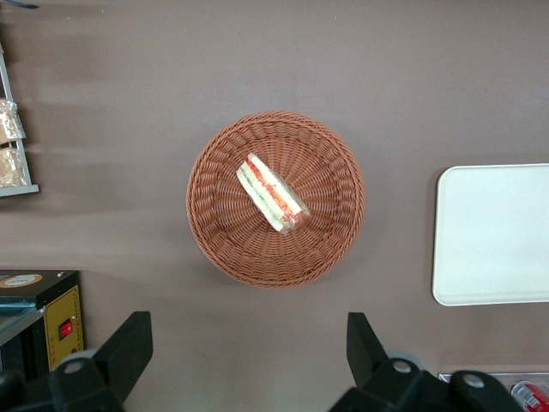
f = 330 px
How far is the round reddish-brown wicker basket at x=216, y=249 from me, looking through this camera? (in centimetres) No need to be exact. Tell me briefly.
Depth: 57 cm.
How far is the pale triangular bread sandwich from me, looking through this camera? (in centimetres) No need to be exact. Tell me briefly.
Depth: 50 cm.
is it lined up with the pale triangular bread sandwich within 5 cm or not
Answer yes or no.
Yes.
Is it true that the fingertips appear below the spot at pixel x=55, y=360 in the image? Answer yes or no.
No.
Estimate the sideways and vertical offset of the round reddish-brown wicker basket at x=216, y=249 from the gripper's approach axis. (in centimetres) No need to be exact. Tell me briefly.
Move the gripper 9 cm left and 8 cm down.
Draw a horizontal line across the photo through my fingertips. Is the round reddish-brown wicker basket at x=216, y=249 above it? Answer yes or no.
Yes.
